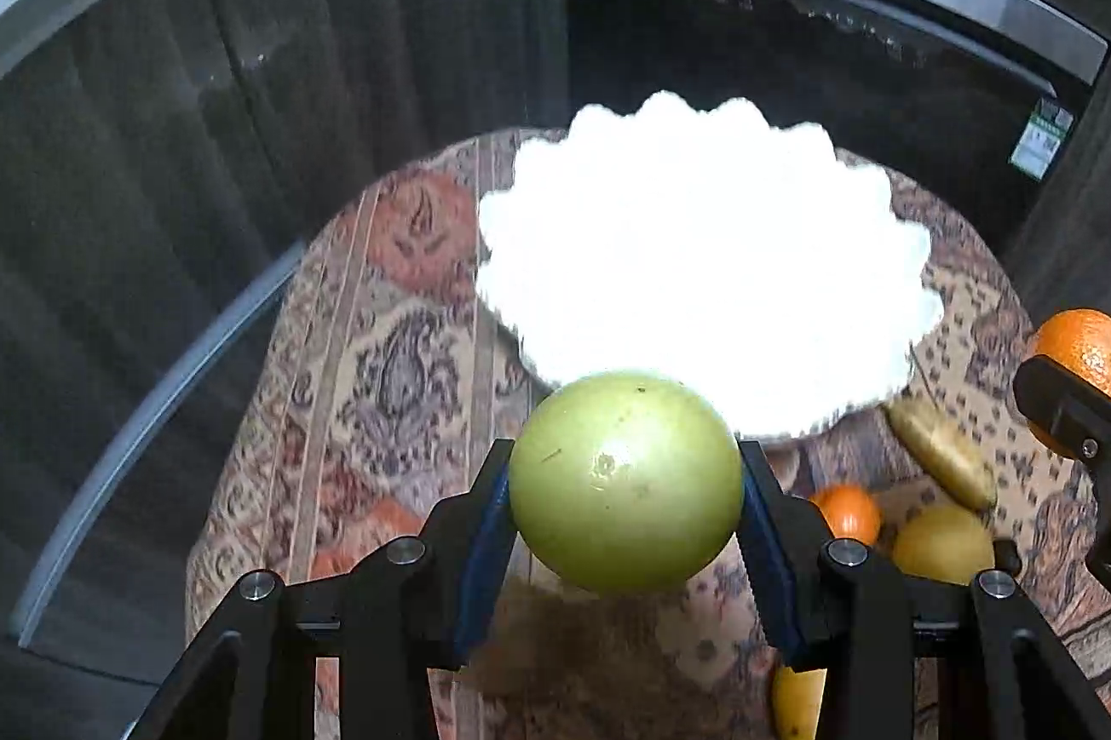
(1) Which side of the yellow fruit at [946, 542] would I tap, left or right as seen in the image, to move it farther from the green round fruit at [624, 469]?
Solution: Left.
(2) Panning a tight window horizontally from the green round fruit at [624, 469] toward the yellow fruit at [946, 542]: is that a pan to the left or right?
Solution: Right.
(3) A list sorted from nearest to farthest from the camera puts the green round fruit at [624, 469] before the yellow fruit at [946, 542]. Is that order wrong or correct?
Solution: Correct.
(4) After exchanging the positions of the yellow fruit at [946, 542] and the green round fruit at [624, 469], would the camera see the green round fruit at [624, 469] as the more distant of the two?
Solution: Yes.
